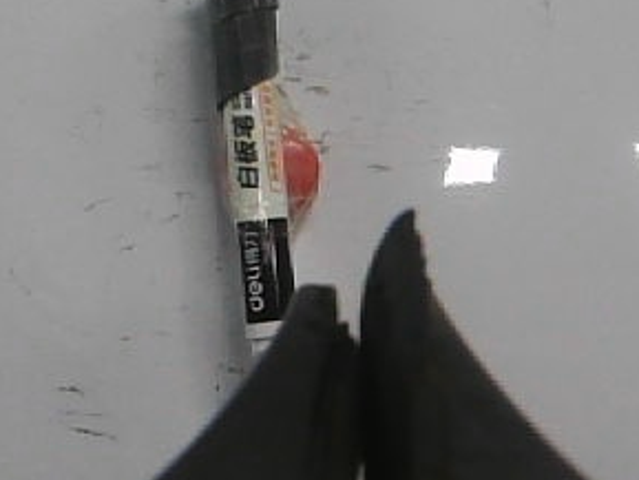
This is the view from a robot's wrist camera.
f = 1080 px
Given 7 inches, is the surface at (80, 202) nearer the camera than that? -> No.
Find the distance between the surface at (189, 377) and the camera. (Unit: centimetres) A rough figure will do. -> Roughly 33 centimetres.
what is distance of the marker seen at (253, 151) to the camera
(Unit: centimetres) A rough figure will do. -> Roughly 30 centimetres.
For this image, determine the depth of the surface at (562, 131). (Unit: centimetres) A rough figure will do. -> Roughly 32 centimetres.
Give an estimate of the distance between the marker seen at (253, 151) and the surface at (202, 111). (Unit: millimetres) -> Roughly 36 millimetres.
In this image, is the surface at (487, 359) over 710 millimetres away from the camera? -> No.
